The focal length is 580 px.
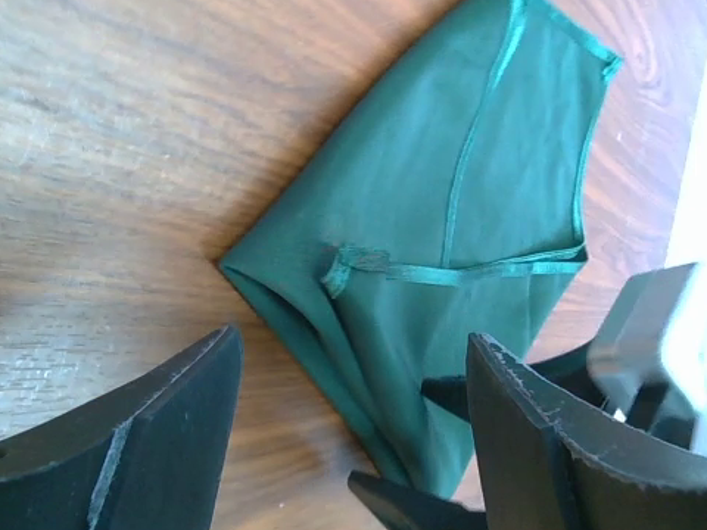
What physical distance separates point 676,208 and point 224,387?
69.7cm

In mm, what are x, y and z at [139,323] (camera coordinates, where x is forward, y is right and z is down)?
(189, -69, 19)

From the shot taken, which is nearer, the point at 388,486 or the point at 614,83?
the point at 388,486

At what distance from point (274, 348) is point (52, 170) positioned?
0.108 m

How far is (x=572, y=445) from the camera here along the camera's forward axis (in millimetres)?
78

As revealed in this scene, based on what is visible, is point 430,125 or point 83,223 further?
point 430,125

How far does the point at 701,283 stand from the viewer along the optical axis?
0.471 feet

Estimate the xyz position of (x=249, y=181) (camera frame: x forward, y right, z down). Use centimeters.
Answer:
(21.1, -3.8, -3.0)

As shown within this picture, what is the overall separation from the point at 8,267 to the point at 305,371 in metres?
0.125

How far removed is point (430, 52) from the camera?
10.60 inches

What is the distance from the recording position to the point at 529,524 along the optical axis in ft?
0.291

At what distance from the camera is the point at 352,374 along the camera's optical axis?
0.850 feet

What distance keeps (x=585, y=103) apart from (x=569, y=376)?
0.891 feet

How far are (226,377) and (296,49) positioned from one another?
134 millimetres

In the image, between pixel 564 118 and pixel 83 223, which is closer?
pixel 83 223

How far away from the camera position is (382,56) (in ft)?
0.823

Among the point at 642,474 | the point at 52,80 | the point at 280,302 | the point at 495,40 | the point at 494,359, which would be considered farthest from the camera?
the point at 495,40

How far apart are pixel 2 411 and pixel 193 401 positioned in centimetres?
8.5

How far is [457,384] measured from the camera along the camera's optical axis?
0.923ft

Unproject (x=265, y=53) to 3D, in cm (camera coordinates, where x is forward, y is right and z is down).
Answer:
(20.6, -3.1, -7.6)

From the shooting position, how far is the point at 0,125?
15.1 centimetres

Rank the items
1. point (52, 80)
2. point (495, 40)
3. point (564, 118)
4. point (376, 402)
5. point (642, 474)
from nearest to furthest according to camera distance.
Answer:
point (642, 474) → point (52, 80) → point (376, 402) → point (495, 40) → point (564, 118)

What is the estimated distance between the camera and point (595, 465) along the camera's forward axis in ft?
0.222
